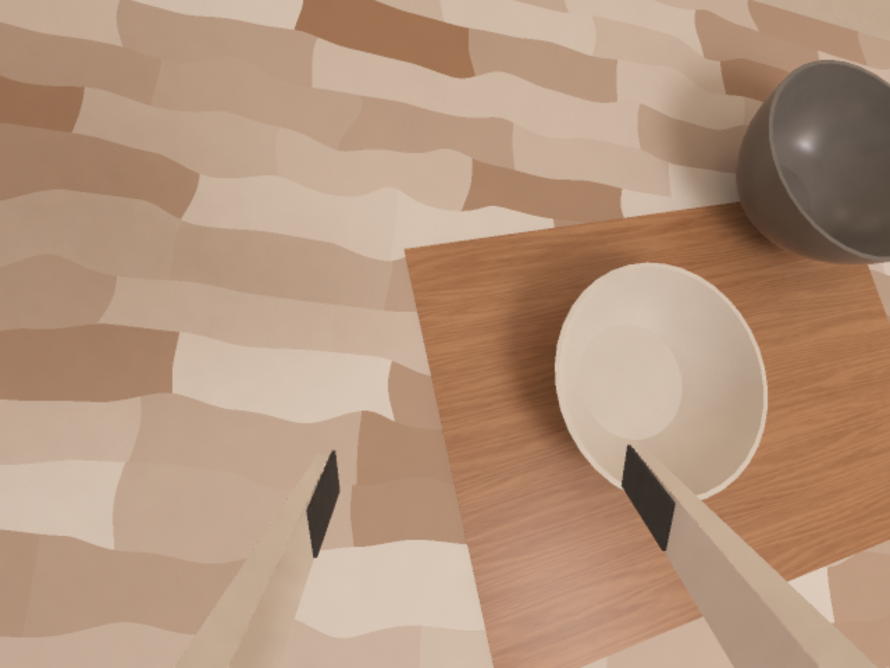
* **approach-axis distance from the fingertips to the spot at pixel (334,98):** 210 mm.
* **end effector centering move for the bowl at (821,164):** Right 295 mm, then up 96 mm.
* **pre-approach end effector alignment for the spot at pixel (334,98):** Left 81 mm, then up 134 mm.
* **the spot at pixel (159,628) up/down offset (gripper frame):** Down 132 mm.
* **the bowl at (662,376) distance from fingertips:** 213 mm.
